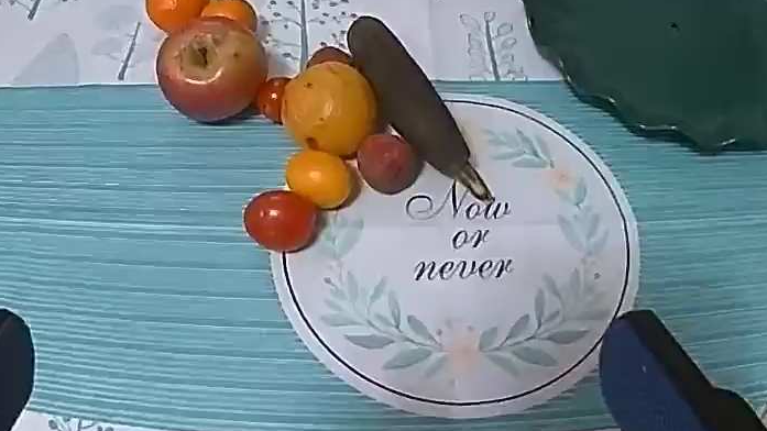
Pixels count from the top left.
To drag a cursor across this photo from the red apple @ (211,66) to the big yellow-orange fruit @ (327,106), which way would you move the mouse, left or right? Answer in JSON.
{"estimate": "right"}
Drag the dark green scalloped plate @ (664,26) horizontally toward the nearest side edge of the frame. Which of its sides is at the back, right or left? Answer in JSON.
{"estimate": "left"}
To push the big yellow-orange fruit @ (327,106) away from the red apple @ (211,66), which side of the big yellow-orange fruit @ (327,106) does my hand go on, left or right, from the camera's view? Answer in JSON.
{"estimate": "left"}
